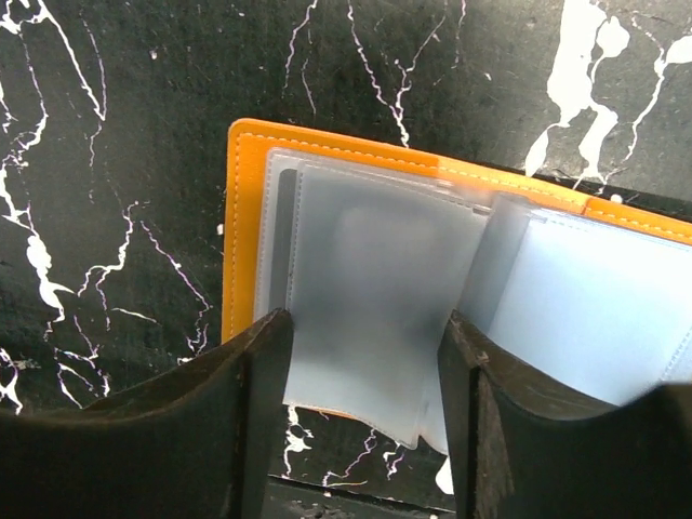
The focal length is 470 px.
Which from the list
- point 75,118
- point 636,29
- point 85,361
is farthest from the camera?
point 85,361

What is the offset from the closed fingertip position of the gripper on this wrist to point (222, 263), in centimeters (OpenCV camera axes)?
(-4.7, -1.8, 1.2)

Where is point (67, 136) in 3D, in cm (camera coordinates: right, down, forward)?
(-8.5, -3.8, 15.1)

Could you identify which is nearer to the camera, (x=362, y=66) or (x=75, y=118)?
(x=362, y=66)

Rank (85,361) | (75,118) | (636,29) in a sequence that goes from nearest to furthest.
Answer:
1. (636,29)
2. (75,118)
3. (85,361)

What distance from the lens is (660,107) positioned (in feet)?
0.38

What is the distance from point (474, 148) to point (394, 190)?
0.03m

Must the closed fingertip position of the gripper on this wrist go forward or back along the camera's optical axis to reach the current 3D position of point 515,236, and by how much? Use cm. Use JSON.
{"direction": "back", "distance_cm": 2.2}

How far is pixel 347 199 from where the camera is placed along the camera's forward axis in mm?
132

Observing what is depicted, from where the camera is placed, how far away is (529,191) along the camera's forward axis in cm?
12.9

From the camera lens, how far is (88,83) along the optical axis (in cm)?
14.2

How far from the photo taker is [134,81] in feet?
0.46

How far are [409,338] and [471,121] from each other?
0.223ft

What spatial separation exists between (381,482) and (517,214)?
0.433 feet

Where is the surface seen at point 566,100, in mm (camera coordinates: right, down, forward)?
(58, -42, 119)

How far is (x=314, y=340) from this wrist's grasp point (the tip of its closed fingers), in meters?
0.02

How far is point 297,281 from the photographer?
147mm

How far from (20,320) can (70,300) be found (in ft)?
0.09

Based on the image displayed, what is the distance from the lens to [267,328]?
0.12 metres

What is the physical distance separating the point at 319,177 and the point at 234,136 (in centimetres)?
3.0

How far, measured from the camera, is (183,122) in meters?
0.14

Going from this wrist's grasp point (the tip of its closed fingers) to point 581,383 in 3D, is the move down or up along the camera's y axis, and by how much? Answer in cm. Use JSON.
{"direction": "down", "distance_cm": 2.0}

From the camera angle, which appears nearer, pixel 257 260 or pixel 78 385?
pixel 257 260

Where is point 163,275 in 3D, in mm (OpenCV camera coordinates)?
(-63, 5, 168)

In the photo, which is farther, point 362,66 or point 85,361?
point 85,361

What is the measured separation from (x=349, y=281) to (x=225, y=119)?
5.9 centimetres

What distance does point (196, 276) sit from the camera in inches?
6.52
